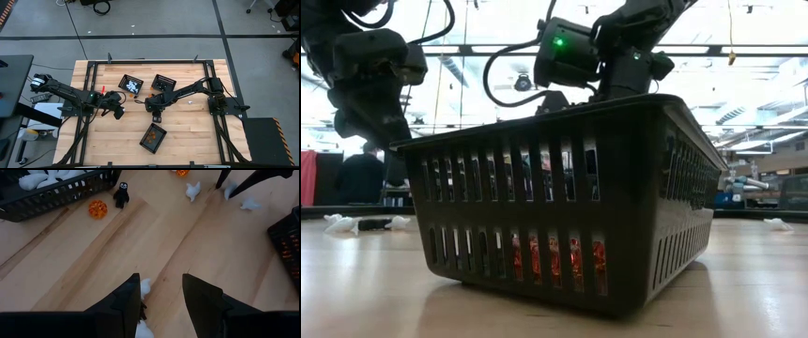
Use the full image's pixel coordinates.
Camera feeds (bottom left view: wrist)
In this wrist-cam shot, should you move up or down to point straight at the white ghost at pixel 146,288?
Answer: Down
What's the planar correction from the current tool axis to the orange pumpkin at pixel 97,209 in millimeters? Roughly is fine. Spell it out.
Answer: Seventy-eight millimetres left and forty-five millimetres up
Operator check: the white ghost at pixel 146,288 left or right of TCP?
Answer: Left
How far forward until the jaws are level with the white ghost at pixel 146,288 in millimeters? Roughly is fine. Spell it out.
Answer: Fifty-nine millimetres
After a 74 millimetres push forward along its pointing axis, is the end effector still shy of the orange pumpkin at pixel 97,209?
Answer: Yes
